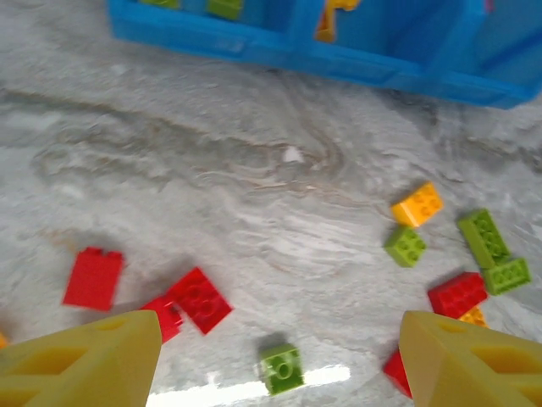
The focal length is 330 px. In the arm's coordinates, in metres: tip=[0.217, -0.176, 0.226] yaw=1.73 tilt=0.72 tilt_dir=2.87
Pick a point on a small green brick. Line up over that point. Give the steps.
Small green brick: at (281, 369)
Spot straight below the gripper: (199, 290)
Offset right in the picture ≈ 0.074 m
Offset up in the picture ≈ -0.069 m
Picture right, in the arm's axes = (cos(yaw), sin(yaw)) = (cos(1.73), sin(1.73)) = (-0.159, 0.987)
Picture up, in the arm's axes = (-sin(yaw), cos(yaw)) = (-0.987, -0.159)
Move = offset right × picture right + offset up × picture up = 0.074 × (-0.159, 0.987) + (-0.069) × (-0.987, -0.159) = (0.056, 0.084) m
Goal = tip + move = (0.217, -0.176) + (0.056, 0.084) = (0.273, -0.092) m
Length of the move = √(0.056² + 0.084²) = 0.101 m
Lined up already (within 0.02 m)? 0.101 ≥ 0.02, so no
